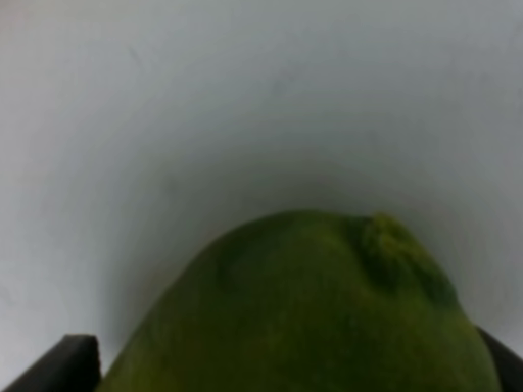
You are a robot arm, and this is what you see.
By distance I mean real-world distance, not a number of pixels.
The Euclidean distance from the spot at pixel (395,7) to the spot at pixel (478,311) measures seven centimetres.
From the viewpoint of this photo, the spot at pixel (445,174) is thirteen centimetres away.
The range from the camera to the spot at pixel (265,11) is twelve centimetres.
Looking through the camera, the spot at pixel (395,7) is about twelve centimetres away.
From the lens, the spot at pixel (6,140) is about thirteen centimetres away.
